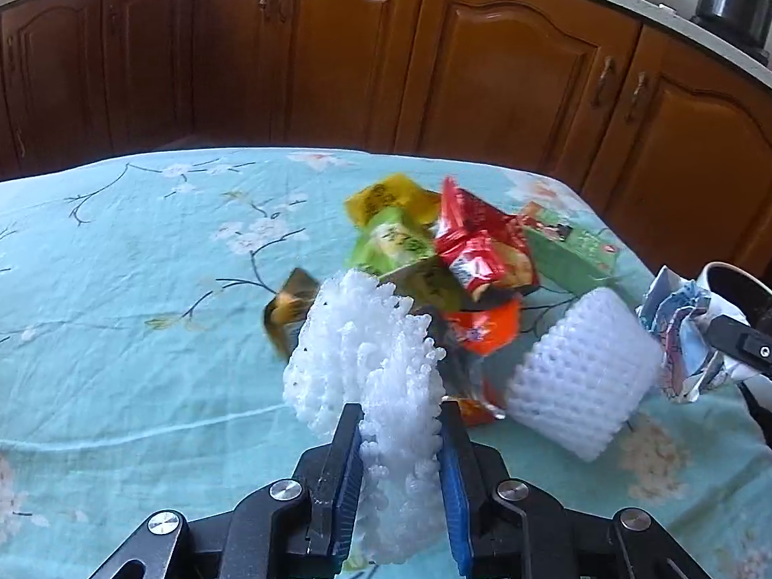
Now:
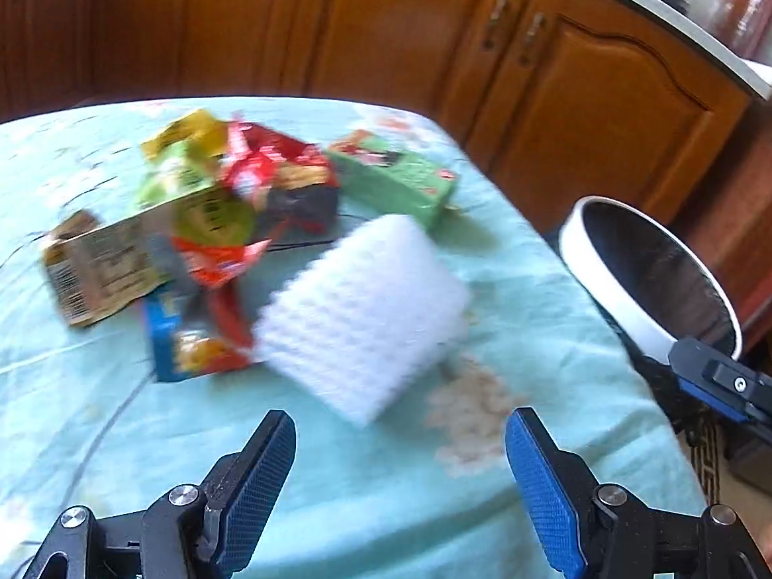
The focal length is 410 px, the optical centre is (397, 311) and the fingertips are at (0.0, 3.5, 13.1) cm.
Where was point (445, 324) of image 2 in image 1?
[649, 379]
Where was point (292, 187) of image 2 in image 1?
[508, 261]
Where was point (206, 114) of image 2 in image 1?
[407, 181]
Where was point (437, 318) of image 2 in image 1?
[643, 375]
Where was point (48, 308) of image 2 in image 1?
[265, 360]
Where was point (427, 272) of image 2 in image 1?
[633, 337]
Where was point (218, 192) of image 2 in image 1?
[436, 260]
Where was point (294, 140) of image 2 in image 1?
[498, 213]
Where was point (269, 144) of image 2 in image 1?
[477, 215]
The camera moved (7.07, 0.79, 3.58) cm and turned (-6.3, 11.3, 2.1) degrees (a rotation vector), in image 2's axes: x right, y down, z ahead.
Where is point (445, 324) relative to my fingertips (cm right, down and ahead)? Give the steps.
In image 1: (649, 379)
Lens distortion: too large to triangulate
Estimated depth ≈ 16.0 cm
Right of the camera = (x - centre x) * depth / focal length = (445 - 397) * 16.0 / 410 = 1.9 cm
Down from the camera = (y - centre y) * depth / focal length = (324 - 311) * 16.0 / 410 = 0.5 cm
Offset = (right, down, depth) - fingertips = (1.9, 0.5, 16.0) - (0.0, 3.5, 13.1) = (1.9, -3.0, 2.9) cm
If I closed now, would that point be between the fingertips? no
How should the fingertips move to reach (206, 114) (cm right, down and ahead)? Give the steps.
In image 1: (407, 181)
Lens distortion: too large to triangulate
Estimated depth ≈ 21.3 cm
Right of the camera ≈ -11.8 cm
Down from the camera ≈ -12.2 cm
Offset = (right, down, depth) - fingertips = (-11.8, -12.2, 21.3) - (0.0, 3.5, 13.1) = (-11.8, -15.7, 8.2) cm
If I closed now, would that point be between the fingertips? no
